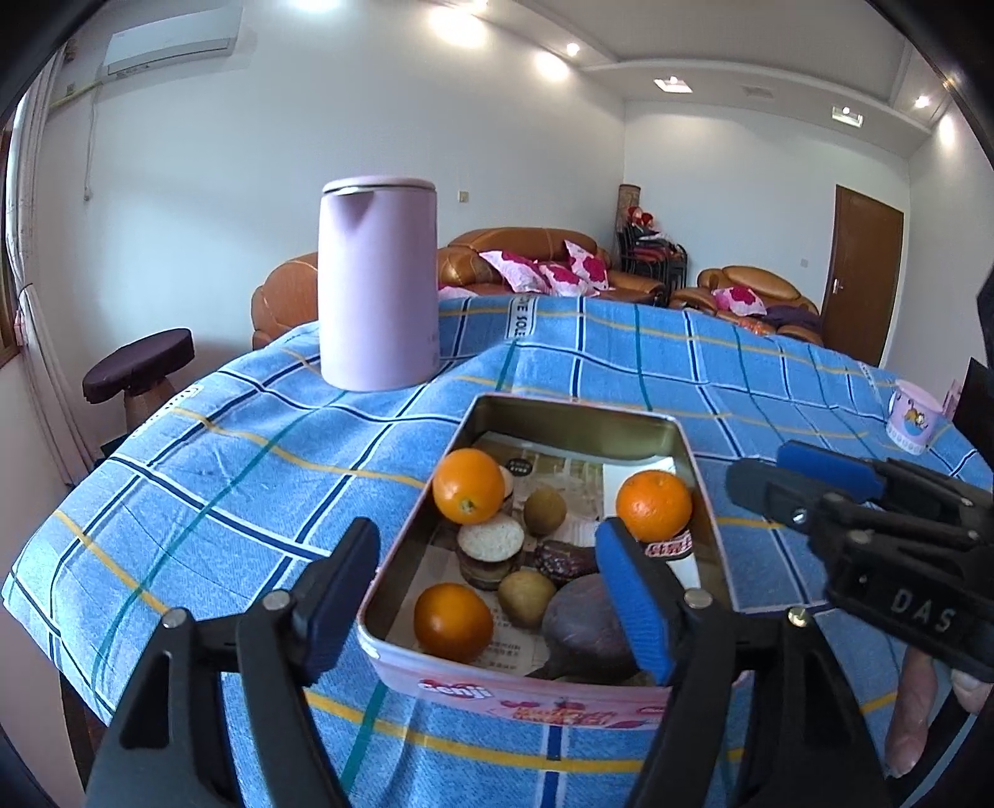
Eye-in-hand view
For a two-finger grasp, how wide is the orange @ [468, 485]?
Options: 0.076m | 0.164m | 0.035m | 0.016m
0.035m
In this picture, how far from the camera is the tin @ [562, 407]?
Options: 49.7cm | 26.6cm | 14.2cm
26.6cm
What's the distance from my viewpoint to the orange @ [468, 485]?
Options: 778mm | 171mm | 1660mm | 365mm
171mm
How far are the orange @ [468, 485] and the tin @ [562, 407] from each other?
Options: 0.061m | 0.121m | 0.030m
0.121m
